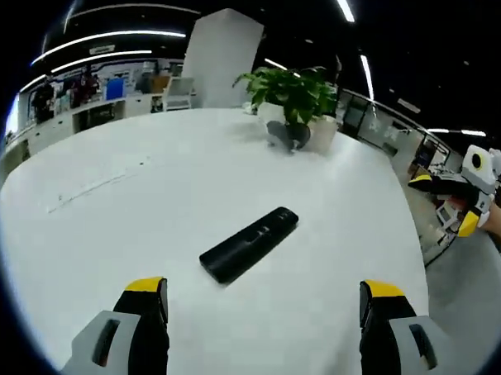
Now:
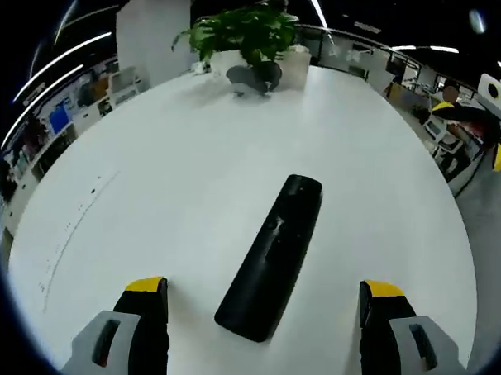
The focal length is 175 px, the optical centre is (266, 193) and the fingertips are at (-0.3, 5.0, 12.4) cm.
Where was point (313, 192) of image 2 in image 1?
[291, 221]
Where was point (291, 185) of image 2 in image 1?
[280, 212]
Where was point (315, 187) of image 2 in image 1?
[294, 218]
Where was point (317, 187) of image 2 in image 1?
[295, 219]
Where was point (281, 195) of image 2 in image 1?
[271, 214]
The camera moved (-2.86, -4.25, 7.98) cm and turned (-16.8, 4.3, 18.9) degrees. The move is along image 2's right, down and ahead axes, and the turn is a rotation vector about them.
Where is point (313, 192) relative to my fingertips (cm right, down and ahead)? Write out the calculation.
Match in image 1: (291, 221)
Lens distortion: small
With the camera's turn undone = (291, 221) rotated by (16.8, -4.3, -18.9) degrees = (277, 163)
Disparity in x = 277 - 313 = -36 px
Pixels from centre = 277 - 266 = 11 px
Depth = (focal length * move right - pixels from centre * move ahead) / disparity = (175 * (-2.86) - 11 * 7.98) / (-36) = (-500.5 - 87.78) / (-36) = -588.28 / (-36) = 16.3 cm
Right of the camera ≈ 4.5 cm
Down from the camera ≈ 0.0 cm
From the fingertips = (right, down, depth) - fingertips = (4.5, 0.0, 16.3) - (-0.3, 5.0, 12.4) = (4.8, -5.0, 3.9) cm
Would the fingertips close on that exact spot? no
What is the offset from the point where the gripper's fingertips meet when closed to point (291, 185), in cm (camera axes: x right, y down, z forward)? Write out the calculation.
Match in image 1: (280, 212)
Lens distortion: small
With the camera's turn undone = (280, 212) rotated by (16.8, -4.3, -18.9) degrees = (264, 158)
Disparity in x = 264 - 291 = -27 px
Pixels from centre = 264 - 266 = -2 px
Depth = (focal length * move right - pixels from centre * move ahead) / disparity = (175 * (-2.86) - (-2) * 7.98) / (-27) = (-500.5 - (-15.96)) / (-27) = -484.54 / (-27) = 17.9 cm
Right of the camera = (x - centre x) * depth / focal length = (291 - 266) * 17.9 / 175 = 2.6 cm
Down from the camera = (y - centre y) * depth / focal length = (185 - 193) * 17.9 / 175 = -0.8 cm
From the fingertips = (right, down, depth) - fingertips = (2.6, -0.8, 17.9) - (-0.3, 5.0, 12.4) = (2.9, -5.8, 5.5) cm
Would the fingertips close on that exact spot? no
